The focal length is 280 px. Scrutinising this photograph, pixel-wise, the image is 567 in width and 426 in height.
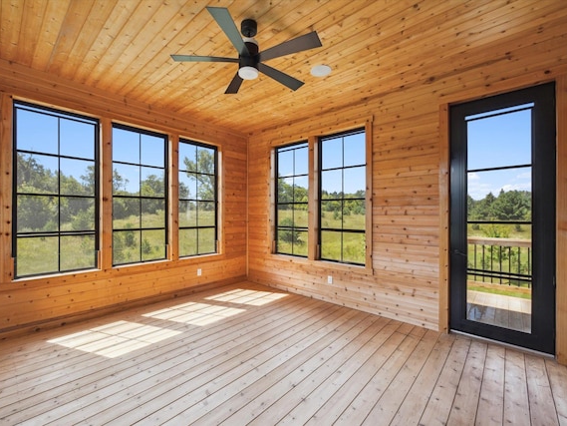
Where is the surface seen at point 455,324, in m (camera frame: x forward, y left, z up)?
(3.07, -1.86, -1.21)

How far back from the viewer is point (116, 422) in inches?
66.5

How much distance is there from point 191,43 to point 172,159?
2.03 meters

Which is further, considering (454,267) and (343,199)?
(343,199)

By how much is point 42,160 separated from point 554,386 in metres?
5.30

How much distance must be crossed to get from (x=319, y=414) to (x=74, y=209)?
347 centimetres

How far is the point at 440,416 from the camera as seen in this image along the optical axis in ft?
6.05

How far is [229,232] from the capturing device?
4968 mm

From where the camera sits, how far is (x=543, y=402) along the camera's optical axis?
2.01m

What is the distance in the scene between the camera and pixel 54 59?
2.72 meters

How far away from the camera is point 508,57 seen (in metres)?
2.72

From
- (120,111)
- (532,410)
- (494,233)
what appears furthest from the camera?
(120,111)

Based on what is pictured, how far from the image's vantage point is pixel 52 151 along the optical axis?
3.15 meters

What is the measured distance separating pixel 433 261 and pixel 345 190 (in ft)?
4.89

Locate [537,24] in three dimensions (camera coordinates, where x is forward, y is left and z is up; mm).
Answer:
(2358, -2090, 1553)

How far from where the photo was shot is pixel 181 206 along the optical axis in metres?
4.36

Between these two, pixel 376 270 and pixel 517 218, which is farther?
pixel 376 270

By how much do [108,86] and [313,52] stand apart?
2538 mm

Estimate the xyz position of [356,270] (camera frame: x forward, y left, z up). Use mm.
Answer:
(3794, -982, -789)

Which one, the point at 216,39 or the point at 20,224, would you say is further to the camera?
the point at 20,224

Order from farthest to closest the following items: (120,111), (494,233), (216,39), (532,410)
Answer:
(120,111), (494,233), (216,39), (532,410)

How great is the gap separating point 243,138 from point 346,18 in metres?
3.24

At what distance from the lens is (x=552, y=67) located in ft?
8.35
